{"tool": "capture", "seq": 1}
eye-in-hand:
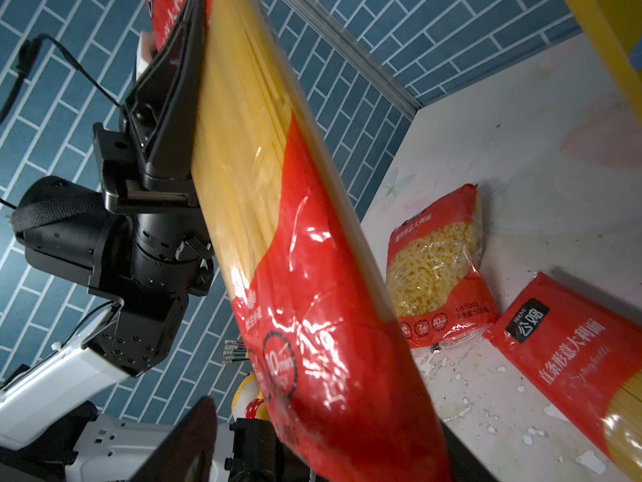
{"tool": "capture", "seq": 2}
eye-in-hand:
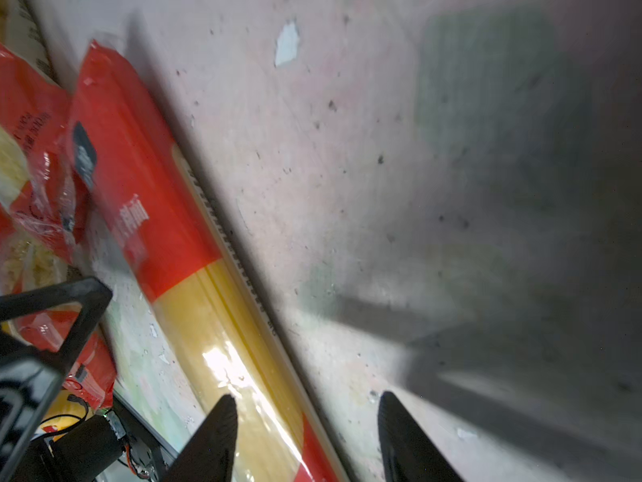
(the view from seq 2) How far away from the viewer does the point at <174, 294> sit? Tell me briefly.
Estimated at 4.3 inches.
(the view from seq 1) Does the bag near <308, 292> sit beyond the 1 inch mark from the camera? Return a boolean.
true
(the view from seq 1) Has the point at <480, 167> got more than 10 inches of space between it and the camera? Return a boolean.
true
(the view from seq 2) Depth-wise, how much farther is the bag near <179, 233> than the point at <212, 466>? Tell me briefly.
Approximately 1.9 inches.
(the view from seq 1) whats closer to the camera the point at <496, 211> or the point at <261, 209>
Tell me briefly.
The point at <261, 209> is the nearer one.
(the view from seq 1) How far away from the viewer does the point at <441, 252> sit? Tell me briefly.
Estimated at 14.7 inches.
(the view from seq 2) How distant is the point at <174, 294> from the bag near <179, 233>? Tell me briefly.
It comes to 0.9 inches.
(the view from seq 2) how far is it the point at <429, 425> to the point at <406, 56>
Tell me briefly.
4.5 inches or so.
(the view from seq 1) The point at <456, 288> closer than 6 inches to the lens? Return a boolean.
false
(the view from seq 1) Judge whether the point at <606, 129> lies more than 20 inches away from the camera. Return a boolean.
false
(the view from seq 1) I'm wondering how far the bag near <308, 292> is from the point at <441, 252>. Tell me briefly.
Looks like 13.4 inches.
